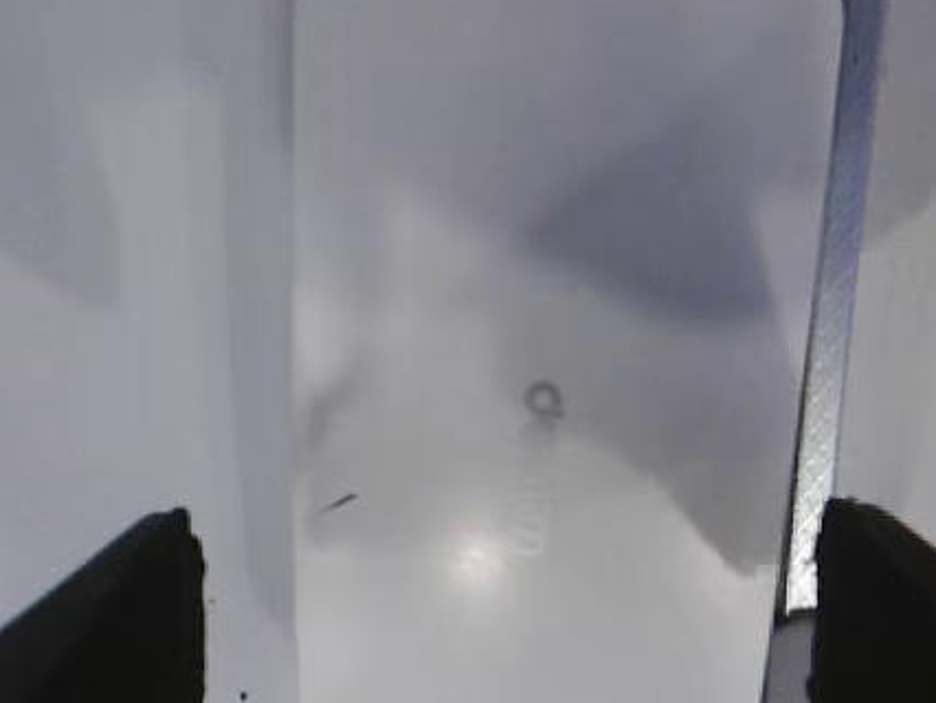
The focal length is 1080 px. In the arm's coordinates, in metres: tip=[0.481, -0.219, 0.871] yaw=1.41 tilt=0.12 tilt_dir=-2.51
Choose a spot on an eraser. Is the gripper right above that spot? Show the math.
Eraser: pixel (552, 367)
Spot straight below the gripper: (510, 508)
Error right in the picture ~ 0.005 m
Error up in the picture ~ 0.019 m
Picture right, in the arm's axes = (cos(yaw), sin(yaw)) = (cos(1.41), sin(1.41)) = (0.160, 0.987)
Picture up, in the arm's axes = (-sin(yaw), cos(yaw)) = (-0.987, 0.160)
Move = error right * picture right + error up * picture up = 0.005 * (0.160, 0.987) + 0.019 * (-0.987, 0.160) = (-0.018, 0.008) m
Goal = tip + move = (0.481, -0.219) + (-0.018, 0.008) = (0.463, -0.211) m
Distance to move = sqrt((-0.018)**2 + 0.008**2) = 0.01970 m
Lined up (within 0.02 m)? 0.01970 < 0.02, so yes
